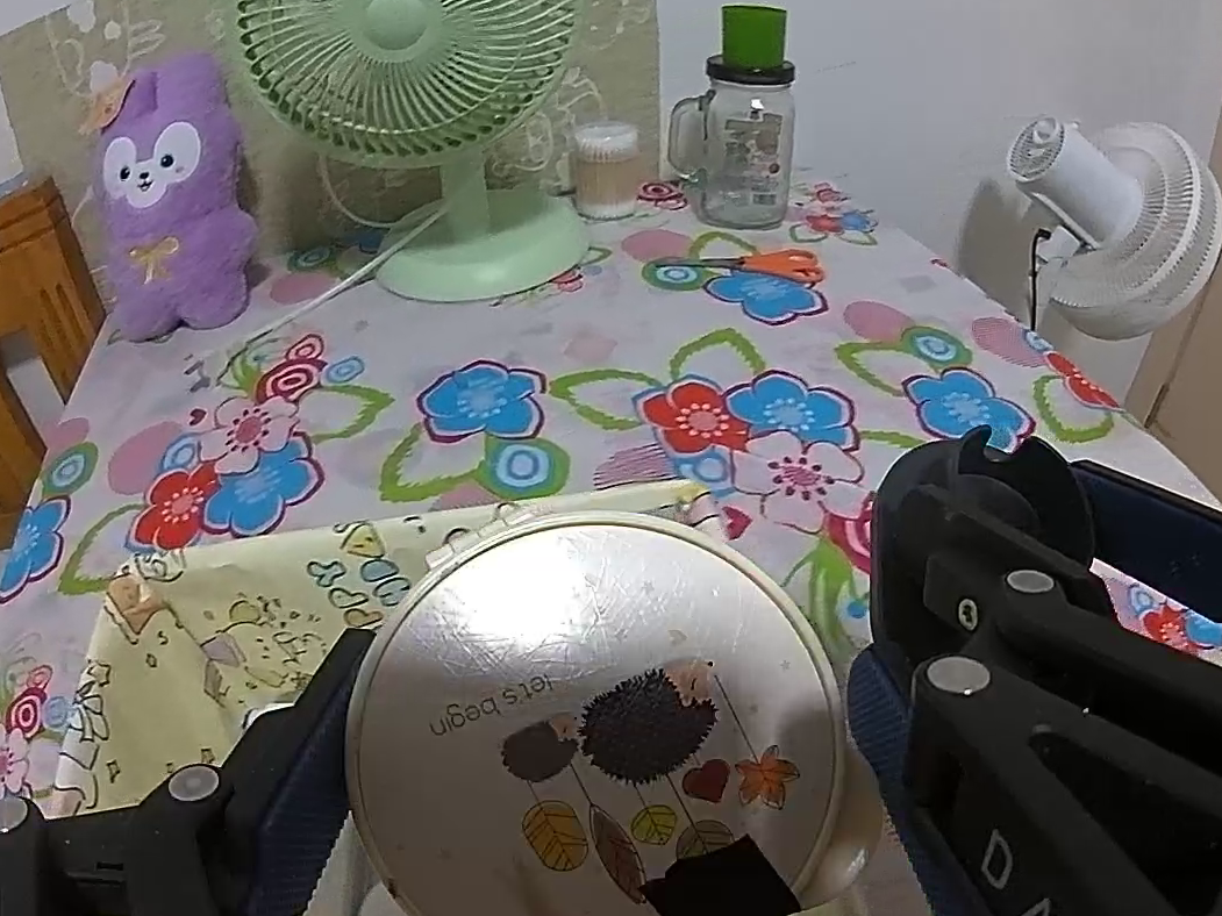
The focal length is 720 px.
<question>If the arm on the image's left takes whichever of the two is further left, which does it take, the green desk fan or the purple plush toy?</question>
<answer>The purple plush toy.</answer>
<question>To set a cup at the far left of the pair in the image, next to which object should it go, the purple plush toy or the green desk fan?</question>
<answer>The purple plush toy.</answer>
